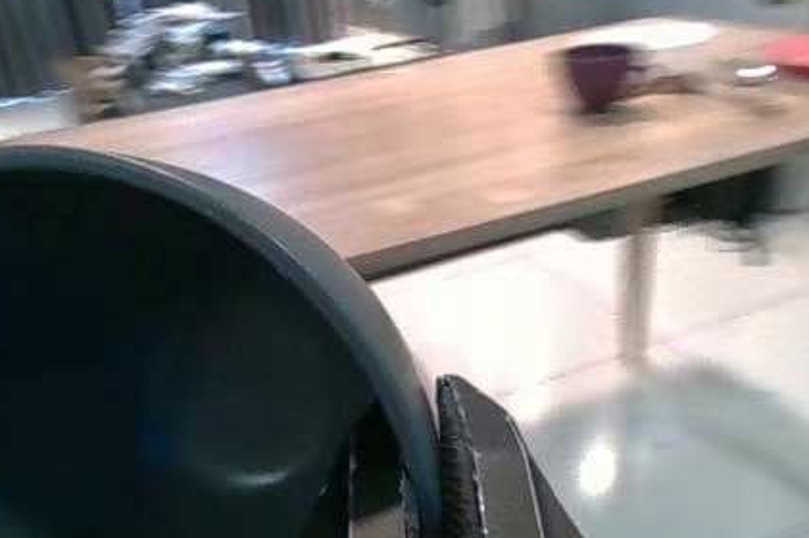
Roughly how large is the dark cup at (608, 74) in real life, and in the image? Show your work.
Actual span ≈ 7.4 cm
Opposite edges: (571, 82), (643, 68)
Span in pixels = √((643 - 571)² + (82 - 68)²) = 73 px
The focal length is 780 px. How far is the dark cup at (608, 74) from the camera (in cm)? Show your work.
Depth = focal length × actual span / span in pixels = 780 × 7.4 / 73 = 79.1 cm
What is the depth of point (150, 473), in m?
0.152
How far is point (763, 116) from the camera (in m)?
0.805
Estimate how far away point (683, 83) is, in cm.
91.2
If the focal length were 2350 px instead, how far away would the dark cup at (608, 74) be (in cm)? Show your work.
Depth = focal length × actual span / span in pixels = 2350 × 7.4 / 73 = 238.2 cm
